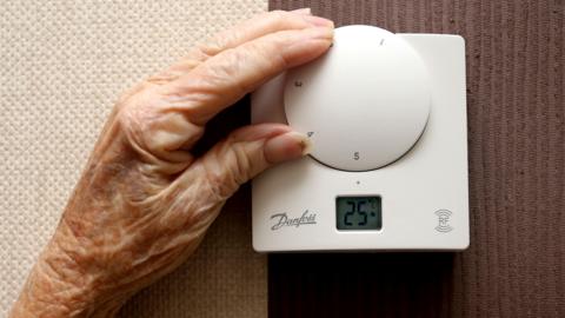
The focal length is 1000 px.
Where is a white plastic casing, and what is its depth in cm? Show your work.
Pixel: (379, 172)
Opposite edges: (285, 250), (459, 38)
Apparent size = sqrt((459 - 285)**2 + (250 - 38)**2) = 274 px
Actual size ~ 10.8 cm
Depth = focal length * actual size / apparent size = 1000 * 10.8 / 274 = 39.4 cm
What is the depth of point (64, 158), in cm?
42.0
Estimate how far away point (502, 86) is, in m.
0.42
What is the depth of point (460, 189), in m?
0.39
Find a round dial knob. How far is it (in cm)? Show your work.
Pixel: (360, 99)
Opposite edges: (311, 154), (414, 51)
Apparent size = sqrt((414 - 311)**2 + (154 - 51)**2) = 146 px
Actual size ~ 5.7 cm
Depth = focal length * actual size / apparent size = 1000 * 5.7 / 146 = 39.0 cm
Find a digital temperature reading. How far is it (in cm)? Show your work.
Pixel: (358, 213)
Opposite edges: (336, 211), (381, 214)
Apparent size = sqrt((381 - 336)**2 + (214 - 211)**2) = 45 px
Actual size ~ 1.8 cm
Depth = focal length * actual size / apparent size = 1000 * 1.8 / 45 = 40.0 cm
